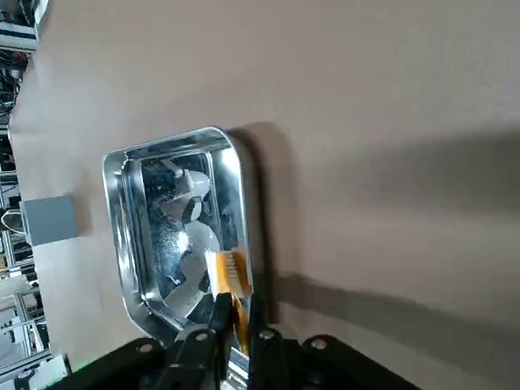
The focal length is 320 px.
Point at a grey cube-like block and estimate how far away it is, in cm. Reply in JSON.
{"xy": [49, 223], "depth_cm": 62.8}
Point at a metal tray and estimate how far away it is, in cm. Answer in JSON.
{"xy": [181, 191], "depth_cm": 28.1}
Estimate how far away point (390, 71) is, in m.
0.130
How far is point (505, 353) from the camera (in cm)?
11.4
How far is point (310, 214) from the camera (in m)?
0.174
